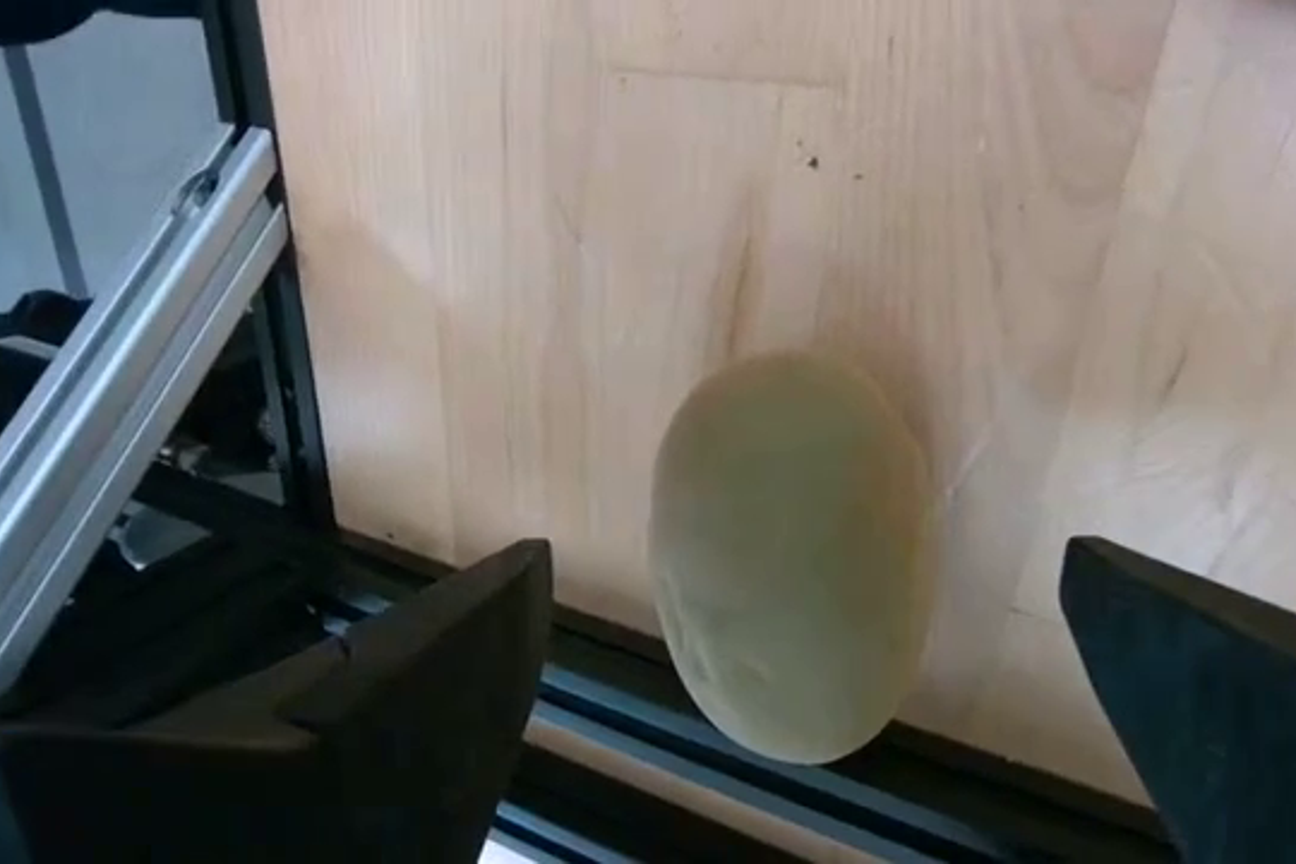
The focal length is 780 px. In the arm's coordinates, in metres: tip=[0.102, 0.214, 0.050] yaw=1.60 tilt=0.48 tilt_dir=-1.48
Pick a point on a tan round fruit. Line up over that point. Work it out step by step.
Tan round fruit: at (788, 541)
Where the gripper would land: (851, 509)
Error right in the image ~ -0.008 m
Error up in the image ~ -0.005 m
Image right, in the arm's axes = (cos(yaw), sin(yaw)) = (cos(1.60), sin(1.60)) = (-0.029, 1.000)
Image up, in the arm's axes = (-sin(yaw), cos(yaw)) = (-1.000, -0.029)
Move = error right * image right + error up * image up = -0.008 * (-0.029, 1.000) + (-0.005) * (-1.000, -0.029) = (0.005, -0.008) m
Goal = tip + move = (0.102, 0.214) + (0.005, -0.008) = (0.107, 0.206) m
Distance to move = sqrt(0.005**2 + (-0.008)**2) = 0.009 m
Already lined up (within 0.02 m)? 0.009 < 0.02, so yes
